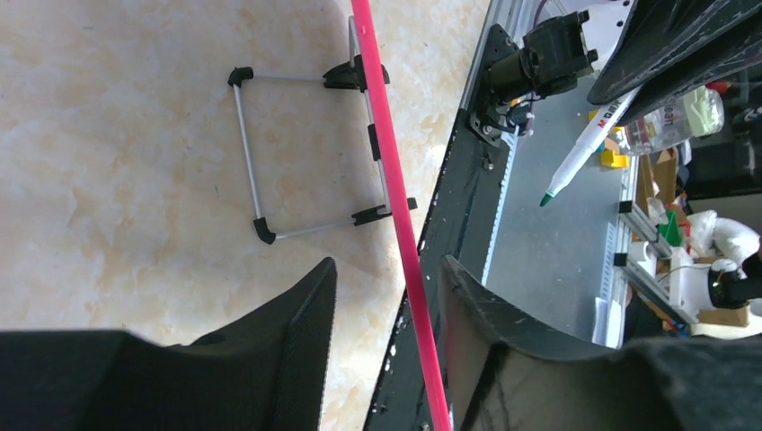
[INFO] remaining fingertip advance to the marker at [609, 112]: 7.5 cm
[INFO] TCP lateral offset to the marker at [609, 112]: 10.6 cm to the right
